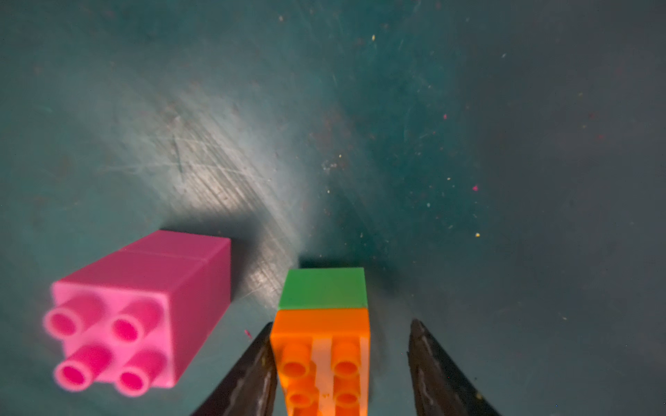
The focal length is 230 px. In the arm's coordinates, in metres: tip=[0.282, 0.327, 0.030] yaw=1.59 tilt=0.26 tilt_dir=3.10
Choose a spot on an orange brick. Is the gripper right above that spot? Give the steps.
Orange brick: pixel (321, 360)
Going straight down, the gripper lands at: (335, 338)
Gap right in the picture: about -0.005 m
Gap up in the picture: about 0.008 m, after correcting for the viewing angle (in raw pixels, the point is below the landing spot)
Picture right, in the arm's axes = (cos(yaw), sin(yaw)) = (cos(1.59), sin(1.59)) = (-0.019, 1.000)
Picture up, in the arm's axes = (-sin(yaw), cos(yaw)) = (-1.000, -0.019)
Move = gap right * picture right + gap up * picture up = -0.005 * (-0.019, 1.000) + 0.008 * (-1.000, -0.019) = (-0.008, -0.005) m
Target = tip + move = (0.282, 0.327) + (-0.008, -0.005) = (0.274, 0.322) m
Length of the move = sqrt((-0.008)^2 + (-0.005)^2) = 0.009 m
Lined up (within 0.02 m)? 0.009 < 0.02, so yes
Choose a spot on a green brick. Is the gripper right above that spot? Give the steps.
Green brick: pixel (324, 288)
Going straight down, the gripper lands at: (335, 338)
Gap right in the picture: about -0.005 m
Gap up in the picture: about 0.022 m
Picture right, in the arm's axes = (cos(yaw), sin(yaw)) = (cos(1.59), sin(1.59)) = (-0.019, 1.000)
Picture up, in the arm's axes = (-sin(yaw), cos(yaw)) = (-1.000, -0.019)
Move = gap right * picture right + gap up * picture up = -0.005 * (-0.019, 1.000) + 0.022 * (-1.000, -0.019) = (-0.022, -0.005) m
Target = tip + move = (0.282, 0.327) + (-0.022, -0.005) = (0.260, 0.322) m
Length of the move = sqrt((-0.022)^2 + (-0.005)^2) = 0.023 m
Lined up (within 0.02 m)? 0.023 >= 0.02, so no
